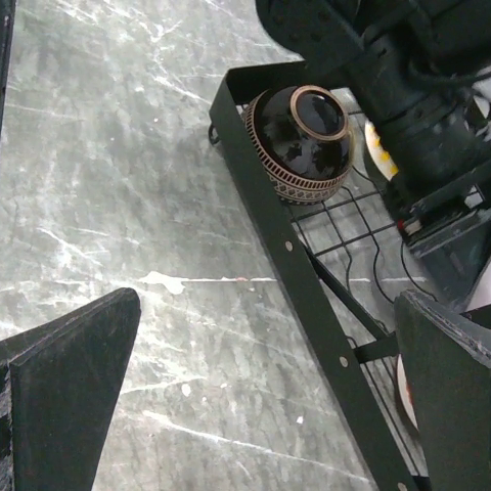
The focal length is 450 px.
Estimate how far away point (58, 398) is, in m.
0.10
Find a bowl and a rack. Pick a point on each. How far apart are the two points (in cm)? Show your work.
Bowl: pixel (298, 120), depth ≈ 35.0 cm
Rack: pixel (337, 244), depth ≈ 41.4 cm
Gap in the image plane ≈ 10.6 cm
Depth gap = 41.4 - 35.0 = 6.4 cm
Straight-line distance = √(gap in the image plane² + depth gap²) = √(10.6² + 6.4²) = 12.4 cm
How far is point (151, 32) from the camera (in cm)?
43.2
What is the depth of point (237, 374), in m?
0.35
